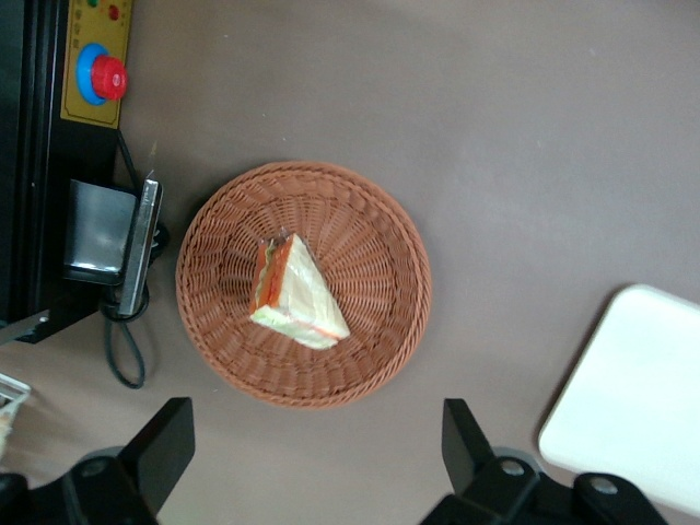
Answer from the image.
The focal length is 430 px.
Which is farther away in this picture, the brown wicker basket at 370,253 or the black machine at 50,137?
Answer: The brown wicker basket
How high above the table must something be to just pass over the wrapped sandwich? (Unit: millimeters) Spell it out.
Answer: One hundred thirty-four millimetres
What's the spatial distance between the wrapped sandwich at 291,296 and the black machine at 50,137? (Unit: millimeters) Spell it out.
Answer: Two hundred sixty-seven millimetres
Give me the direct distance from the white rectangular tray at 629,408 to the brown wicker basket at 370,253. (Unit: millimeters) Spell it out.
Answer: Four hundred thirteen millimetres
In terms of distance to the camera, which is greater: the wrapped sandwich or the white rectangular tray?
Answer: The white rectangular tray
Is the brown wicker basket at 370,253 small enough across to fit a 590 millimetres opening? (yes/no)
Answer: Yes
